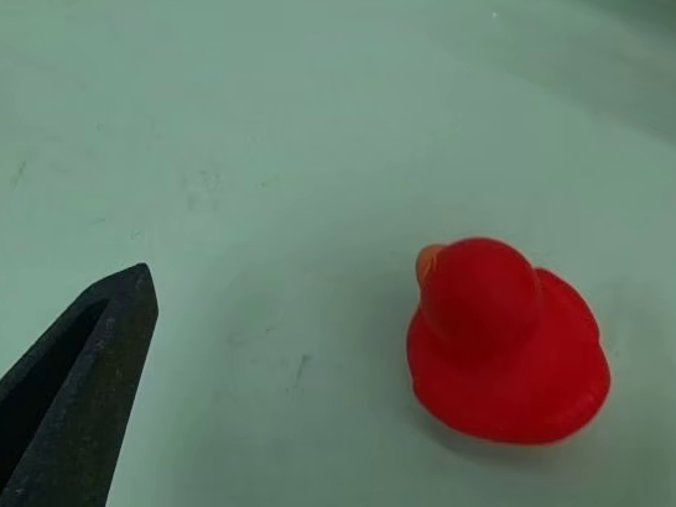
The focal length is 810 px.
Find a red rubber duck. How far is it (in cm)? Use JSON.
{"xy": [507, 350], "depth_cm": 17.8}
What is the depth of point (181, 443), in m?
0.208
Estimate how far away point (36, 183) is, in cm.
24.4
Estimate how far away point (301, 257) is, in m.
0.228
